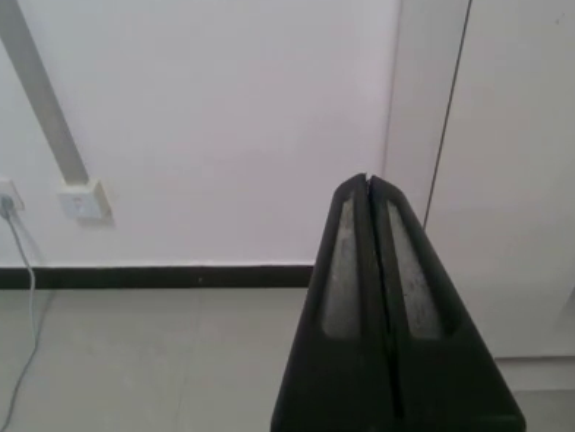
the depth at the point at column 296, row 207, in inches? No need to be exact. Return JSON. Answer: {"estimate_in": 40}
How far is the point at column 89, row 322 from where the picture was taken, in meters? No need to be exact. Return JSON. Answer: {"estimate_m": 1.11}
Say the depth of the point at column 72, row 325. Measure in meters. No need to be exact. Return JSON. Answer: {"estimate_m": 1.10}
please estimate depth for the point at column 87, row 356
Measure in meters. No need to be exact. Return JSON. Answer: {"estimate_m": 1.05}
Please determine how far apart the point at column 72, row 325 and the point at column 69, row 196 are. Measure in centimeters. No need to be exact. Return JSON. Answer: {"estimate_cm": 33}
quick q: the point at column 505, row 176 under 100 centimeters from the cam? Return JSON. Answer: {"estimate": true}
